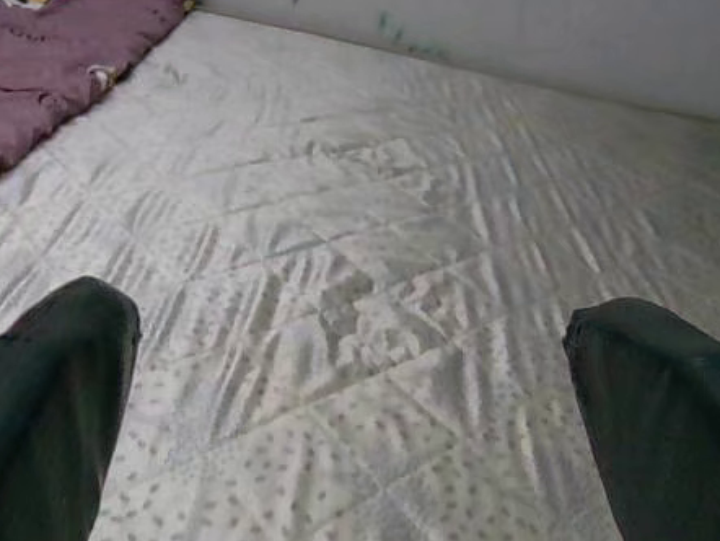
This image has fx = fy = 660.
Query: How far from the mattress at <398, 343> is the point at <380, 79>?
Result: 0.778 m
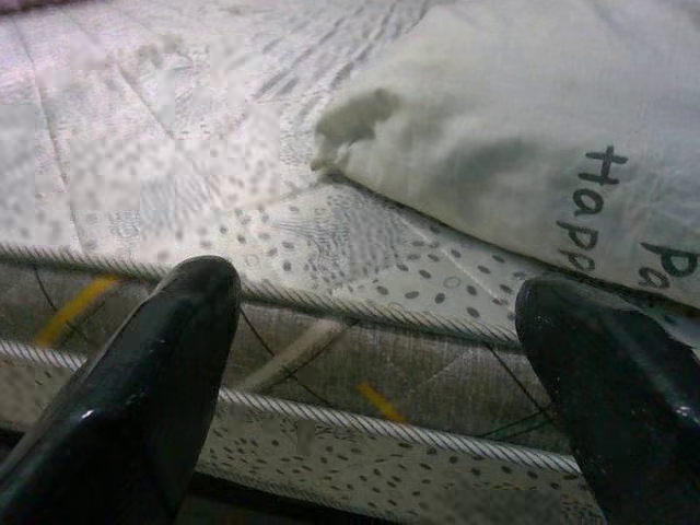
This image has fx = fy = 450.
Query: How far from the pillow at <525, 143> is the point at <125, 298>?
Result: 0.255 m
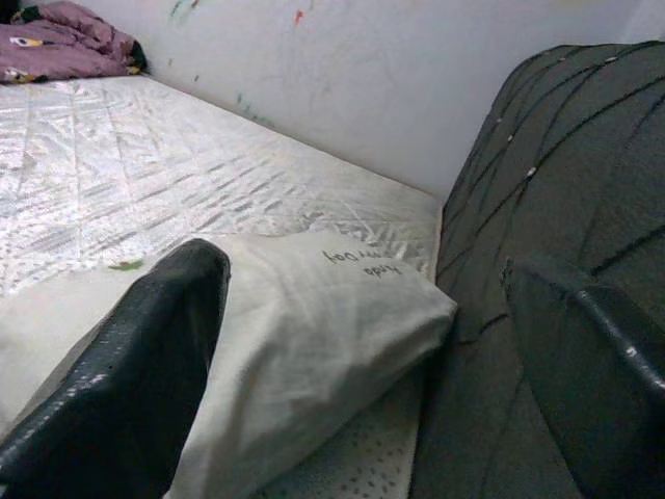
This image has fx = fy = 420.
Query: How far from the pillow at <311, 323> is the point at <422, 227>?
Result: 0.831 m
